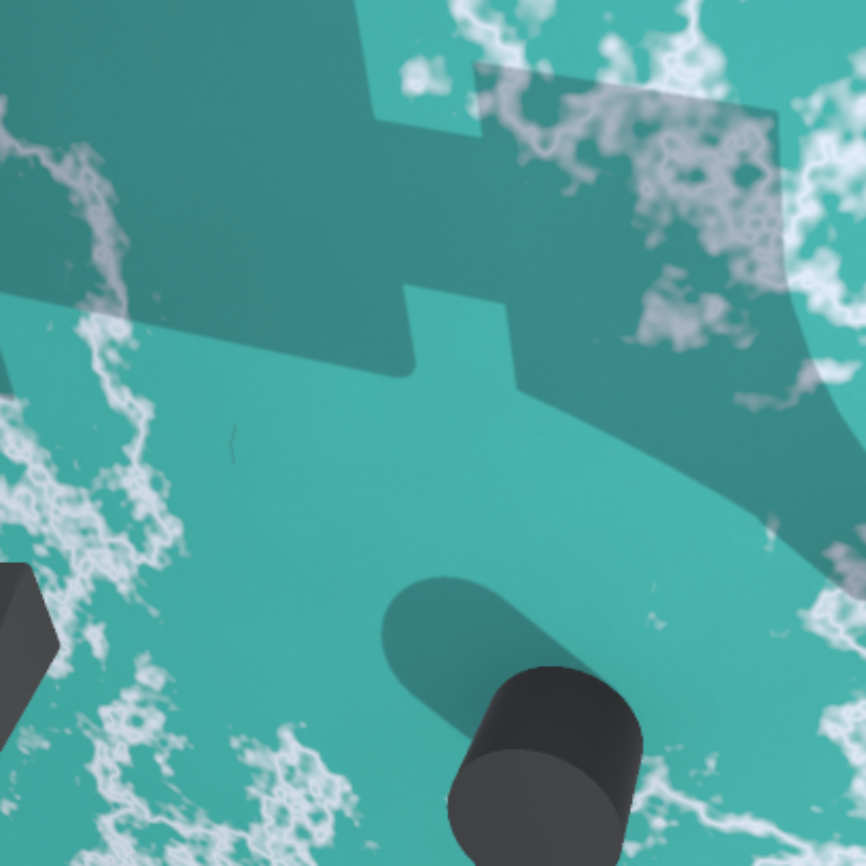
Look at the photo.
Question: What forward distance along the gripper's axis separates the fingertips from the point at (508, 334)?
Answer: roughly 0.9 inches

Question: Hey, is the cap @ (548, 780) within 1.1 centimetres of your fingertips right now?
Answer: no

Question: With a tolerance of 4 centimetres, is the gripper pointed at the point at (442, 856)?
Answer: no

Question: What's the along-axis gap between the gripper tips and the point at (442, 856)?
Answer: roughly 0.3 inches

